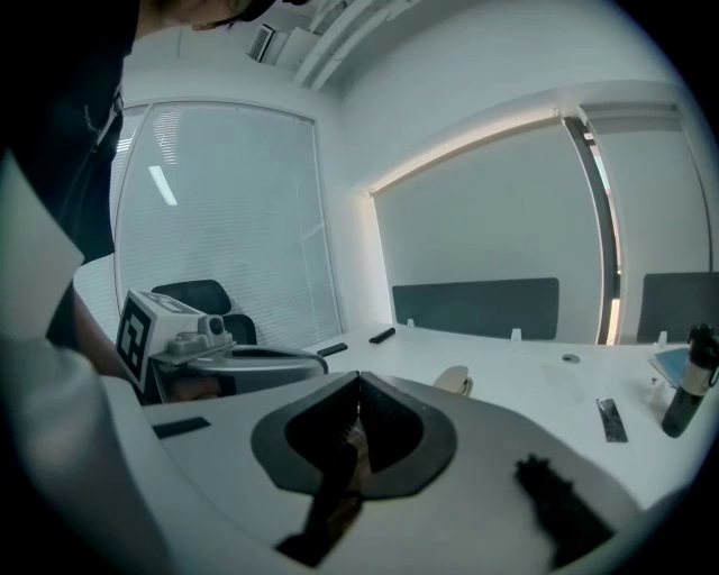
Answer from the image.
Give the depth of point (384, 319) relative to the camera. In centimeters, please. Leave out the unit.
Answer:
127.4
Depth of the case at (454, 380) from the viewer in centimeters? Leave out the unit.
Answer:
35.8
How far back is point (363, 202) relative to point (275, 225), as seen by the camera in centimeters? Leave out the unit.
Answer:
37.0
depth of point (226, 279)
In centimeters, please. Leave out the unit.
Answer:
69.7
What's the z-distance of point (465, 329) from the camera in centimeters? Leave out the unit.
Answer:
70.3
